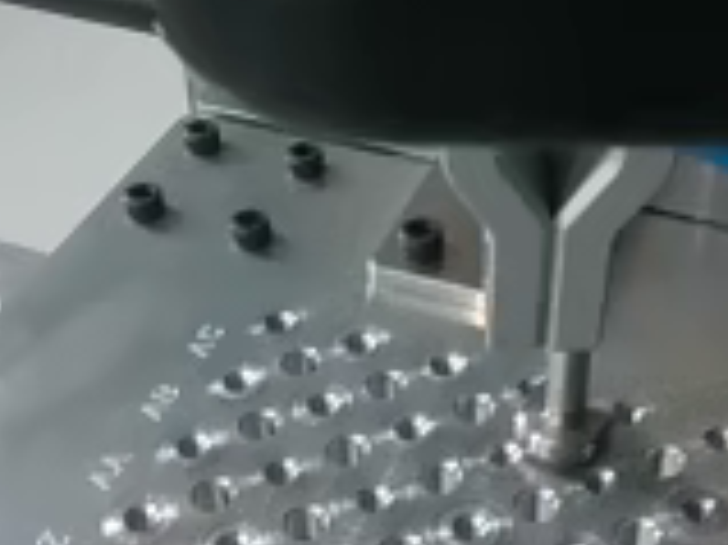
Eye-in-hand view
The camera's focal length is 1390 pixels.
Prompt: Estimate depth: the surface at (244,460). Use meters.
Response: Depth: 0.283 m.

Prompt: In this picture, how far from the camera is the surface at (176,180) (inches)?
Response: Close to 14.0 in.

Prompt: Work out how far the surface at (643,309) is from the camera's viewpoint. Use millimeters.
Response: 312 mm or so.

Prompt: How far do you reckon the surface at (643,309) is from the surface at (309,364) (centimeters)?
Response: I'd say 7.6 cm.

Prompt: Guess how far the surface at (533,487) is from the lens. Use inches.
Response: It's roughly 10.8 in from the lens.

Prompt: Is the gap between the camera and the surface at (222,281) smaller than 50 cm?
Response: Yes.

